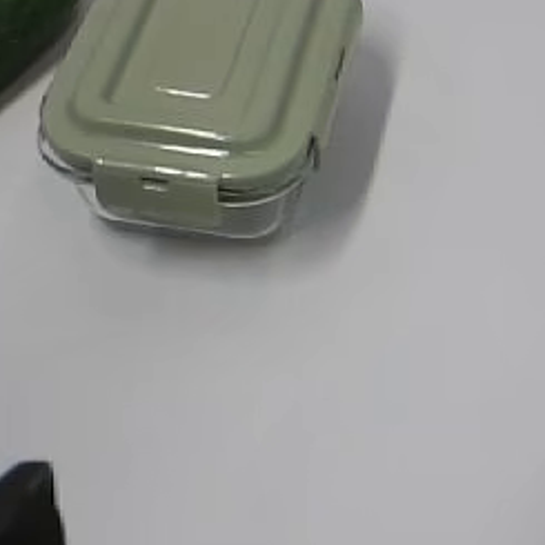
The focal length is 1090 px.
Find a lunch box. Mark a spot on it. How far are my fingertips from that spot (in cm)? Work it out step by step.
Where the fingertips would meet: at (332, 533), depth ~ 12.1 cm
Lunch box: at (192, 98), depth ~ 40.0 cm
Forward = object depth - fingertip depth = 40.0 - 12.1 = 27.9 cm
Right of the fingertips ~ -5.4 cm
Down from the fingertips ~ -10.1 cm
Straight-line distance = sqrt(forward**2 + right**2 + down**2) = sqrt(27.9**2 + (-5.4)**2 + (-10.1)**2) = 30.2 cm
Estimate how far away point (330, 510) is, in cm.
36.7
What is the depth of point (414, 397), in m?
0.39
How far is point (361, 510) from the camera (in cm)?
36.7
